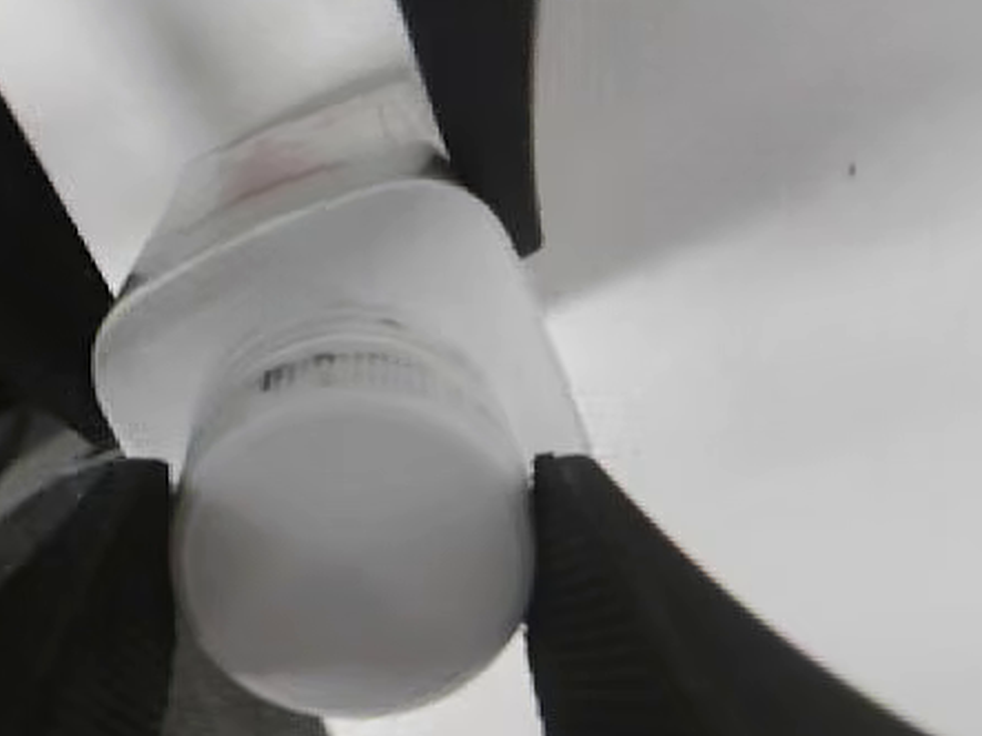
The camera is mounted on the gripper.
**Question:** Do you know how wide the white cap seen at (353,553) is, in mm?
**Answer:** 36mm.

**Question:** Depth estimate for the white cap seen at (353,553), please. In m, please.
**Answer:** 0.114m.

